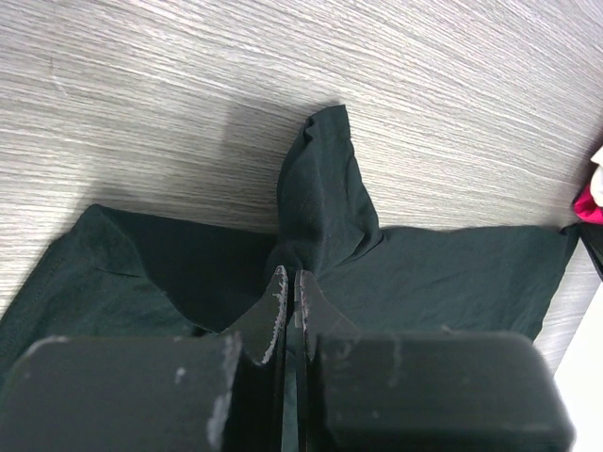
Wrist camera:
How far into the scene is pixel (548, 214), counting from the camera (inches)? 18.2 in
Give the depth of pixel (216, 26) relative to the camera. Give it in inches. 7.9 in
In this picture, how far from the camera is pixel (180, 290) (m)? 0.221 m
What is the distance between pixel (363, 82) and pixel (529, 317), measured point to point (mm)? 452 mm
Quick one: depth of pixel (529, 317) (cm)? 52.4 cm
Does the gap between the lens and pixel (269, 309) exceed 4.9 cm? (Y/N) Y
